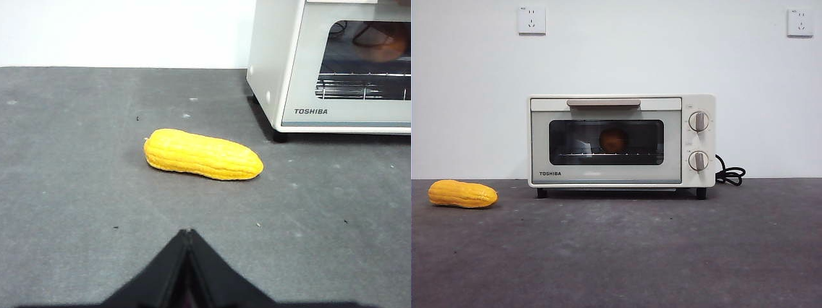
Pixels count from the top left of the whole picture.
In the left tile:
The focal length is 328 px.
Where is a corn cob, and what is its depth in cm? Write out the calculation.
Location: (203, 153)
Endpoints: (143, 145), (264, 166)
Apparent size = sqrt((264 - 143)^2 + (166 - 145)^2) = 123 px
Real size: about 13.7 cm
Distance from the camera = focal length * real size / apparent size = 328 * 13.7 / 123 = 36.5 cm
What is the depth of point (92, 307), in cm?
5.7
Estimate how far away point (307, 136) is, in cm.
46.3
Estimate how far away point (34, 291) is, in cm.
24.2
